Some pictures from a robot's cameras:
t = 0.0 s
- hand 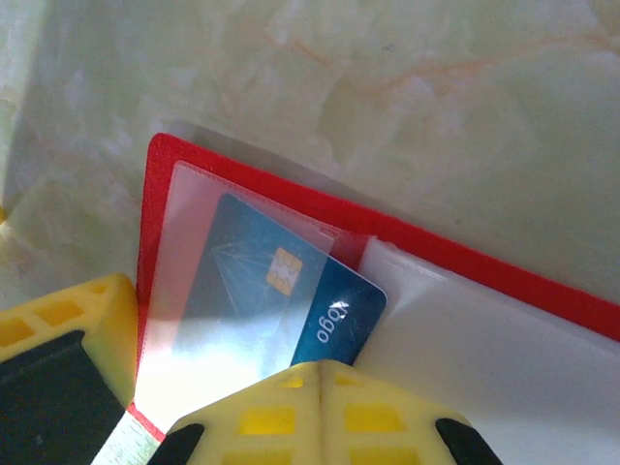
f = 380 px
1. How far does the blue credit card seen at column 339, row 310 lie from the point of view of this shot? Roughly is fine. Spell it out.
Ninety-six millimetres
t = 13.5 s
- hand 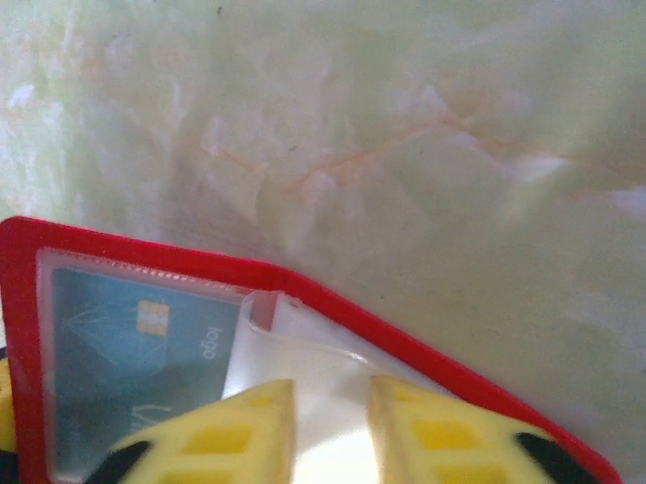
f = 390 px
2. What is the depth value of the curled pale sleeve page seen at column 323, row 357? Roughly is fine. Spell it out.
Ninety-three millimetres
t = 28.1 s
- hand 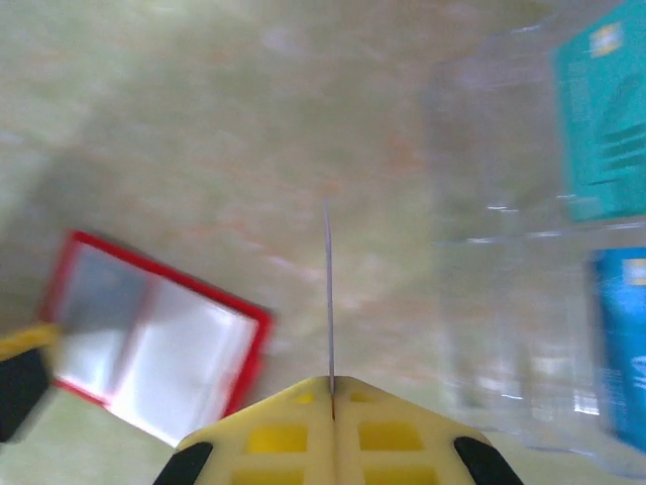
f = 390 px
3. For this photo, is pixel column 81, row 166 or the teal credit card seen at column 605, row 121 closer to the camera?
The teal credit card seen at column 605, row 121
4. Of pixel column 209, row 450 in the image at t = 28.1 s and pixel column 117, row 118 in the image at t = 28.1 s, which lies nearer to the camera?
Pixel column 209, row 450 in the image at t = 28.1 s
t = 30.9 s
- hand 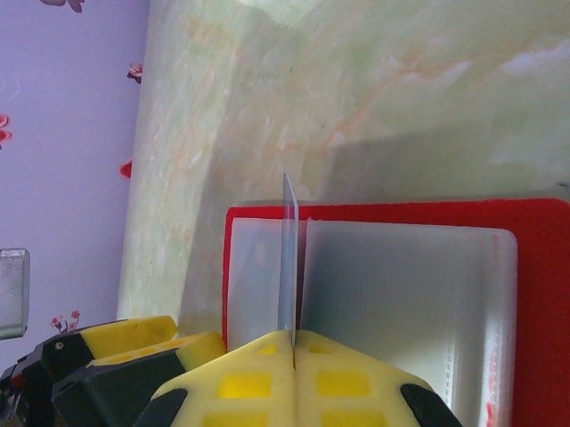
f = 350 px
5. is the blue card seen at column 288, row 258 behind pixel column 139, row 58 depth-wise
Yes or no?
No
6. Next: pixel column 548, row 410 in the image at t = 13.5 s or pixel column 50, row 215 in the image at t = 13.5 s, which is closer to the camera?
Pixel column 548, row 410 in the image at t = 13.5 s
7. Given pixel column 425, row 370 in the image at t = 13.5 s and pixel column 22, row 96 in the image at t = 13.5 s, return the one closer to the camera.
Pixel column 425, row 370 in the image at t = 13.5 s
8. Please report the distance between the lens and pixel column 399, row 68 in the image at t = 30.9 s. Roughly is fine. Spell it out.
One hundred twelve millimetres
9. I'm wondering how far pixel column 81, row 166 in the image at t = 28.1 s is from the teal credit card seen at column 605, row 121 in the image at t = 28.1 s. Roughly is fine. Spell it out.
Three hundred nineteen millimetres
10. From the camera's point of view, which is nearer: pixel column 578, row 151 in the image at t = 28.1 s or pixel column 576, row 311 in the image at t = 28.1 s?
Pixel column 578, row 151 in the image at t = 28.1 s
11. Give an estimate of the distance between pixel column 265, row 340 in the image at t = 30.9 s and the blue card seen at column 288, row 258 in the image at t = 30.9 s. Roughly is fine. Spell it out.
Fifty-three millimetres
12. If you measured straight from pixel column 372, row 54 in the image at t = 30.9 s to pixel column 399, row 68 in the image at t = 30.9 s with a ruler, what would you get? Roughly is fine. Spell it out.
Sixteen millimetres
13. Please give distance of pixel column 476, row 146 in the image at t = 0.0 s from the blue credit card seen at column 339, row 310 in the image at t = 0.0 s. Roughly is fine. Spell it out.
Fifty millimetres
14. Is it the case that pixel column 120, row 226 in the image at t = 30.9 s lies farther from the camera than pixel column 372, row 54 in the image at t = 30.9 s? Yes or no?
Yes
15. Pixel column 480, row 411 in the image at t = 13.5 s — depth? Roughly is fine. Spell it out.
Seventy-two millimetres
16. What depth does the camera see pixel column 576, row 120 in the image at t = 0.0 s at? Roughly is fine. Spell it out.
Seventy-four millimetres
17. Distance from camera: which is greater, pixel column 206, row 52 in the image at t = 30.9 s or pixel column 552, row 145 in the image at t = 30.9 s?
Pixel column 206, row 52 in the image at t = 30.9 s
